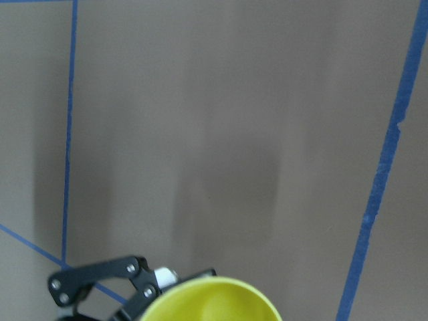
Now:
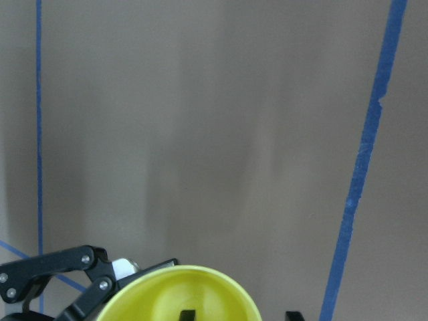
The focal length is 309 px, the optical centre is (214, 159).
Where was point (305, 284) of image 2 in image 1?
[321, 294]
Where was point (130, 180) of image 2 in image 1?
[155, 187]
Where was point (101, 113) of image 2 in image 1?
[130, 123]
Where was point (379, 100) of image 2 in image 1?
[398, 124]
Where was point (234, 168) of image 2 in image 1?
[256, 181]
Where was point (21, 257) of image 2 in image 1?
[45, 256]
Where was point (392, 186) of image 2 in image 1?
[407, 205]
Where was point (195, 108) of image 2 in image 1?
[221, 123]
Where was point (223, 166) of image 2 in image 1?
[245, 179]
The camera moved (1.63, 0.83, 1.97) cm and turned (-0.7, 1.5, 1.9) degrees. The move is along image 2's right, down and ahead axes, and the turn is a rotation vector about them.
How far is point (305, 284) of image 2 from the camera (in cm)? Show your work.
Same point in image 1: (321, 294)
Lens distortion: small
Corrected for the turn = (321, 294) rotated by (0.7, -1.5, -1.9) degrees = (316, 285)
Disparity in x = 316 - 305 = 11 px
Pixels from centre = 316 - 214 = 102 px
Depth = (focal length × move right - pixels from centre × move ahead) / disparity = (309 × 1.63 - 102 × 1.97) / 11 = (503.67 - 200.94) / 11 = 302.73 / 11 = 27.5 cm
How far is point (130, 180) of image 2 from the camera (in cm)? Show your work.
Same point in image 1: (155, 187)
Lens distortion: small
Corrected for the turn = (155, 187) rotated by (0.7, -1.5, -1.9) degrees = (148, 185)
Disparity in x = 148 - 130 = 18 px
Pixels from centre = 148 - 214 = -66 px
Depth = (focal length × move right - pixels from centre × move ahead) / disparity = (309 × 1.63 - (-66) × 1.97) / 18 = (503.67 - (-130.02)) / 18 = 633.69 / 18 = 35.2 cm
